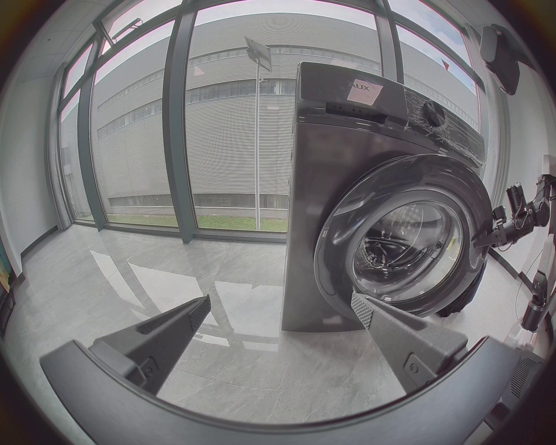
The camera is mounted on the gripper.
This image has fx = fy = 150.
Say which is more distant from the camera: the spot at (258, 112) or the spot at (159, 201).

the spot at (159, 201)

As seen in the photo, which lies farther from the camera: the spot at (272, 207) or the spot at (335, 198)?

the spot at (272, 207)

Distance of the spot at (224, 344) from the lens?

477 millimeters

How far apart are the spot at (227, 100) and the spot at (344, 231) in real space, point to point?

1055 millimeters

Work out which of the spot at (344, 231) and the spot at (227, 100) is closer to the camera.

the spot at (344, 231)

